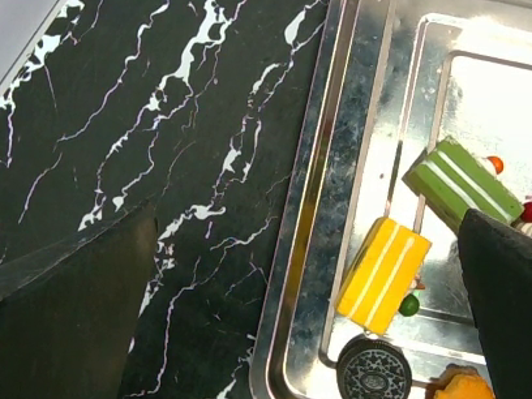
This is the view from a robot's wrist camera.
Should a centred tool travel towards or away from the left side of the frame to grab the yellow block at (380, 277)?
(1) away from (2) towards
(1)

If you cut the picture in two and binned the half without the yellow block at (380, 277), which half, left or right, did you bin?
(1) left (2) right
(1)

